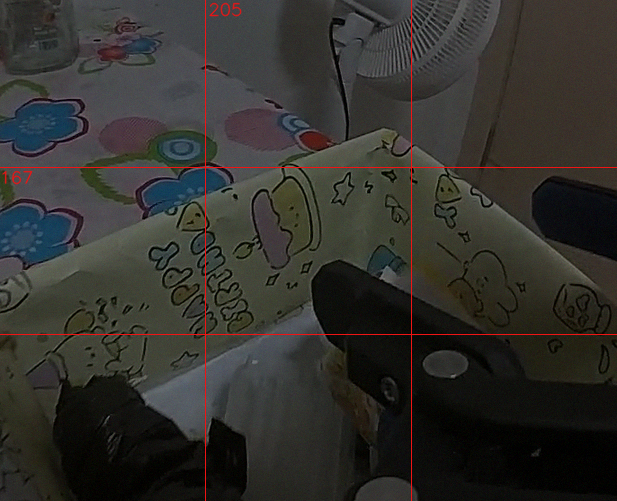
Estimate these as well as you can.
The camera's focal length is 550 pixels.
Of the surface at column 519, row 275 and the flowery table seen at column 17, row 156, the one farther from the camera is the flowery table seen at column 17, row 156.
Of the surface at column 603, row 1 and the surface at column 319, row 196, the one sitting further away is the surface at column 603, row 1.
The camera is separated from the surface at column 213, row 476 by 155 mm.
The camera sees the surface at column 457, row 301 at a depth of 234 mm.
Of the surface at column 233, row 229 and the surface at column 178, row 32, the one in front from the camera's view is the surface at column 233, row 229.
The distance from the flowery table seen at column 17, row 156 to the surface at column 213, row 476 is 318 mm.
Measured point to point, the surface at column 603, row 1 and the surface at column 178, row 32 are 833 mm apart.
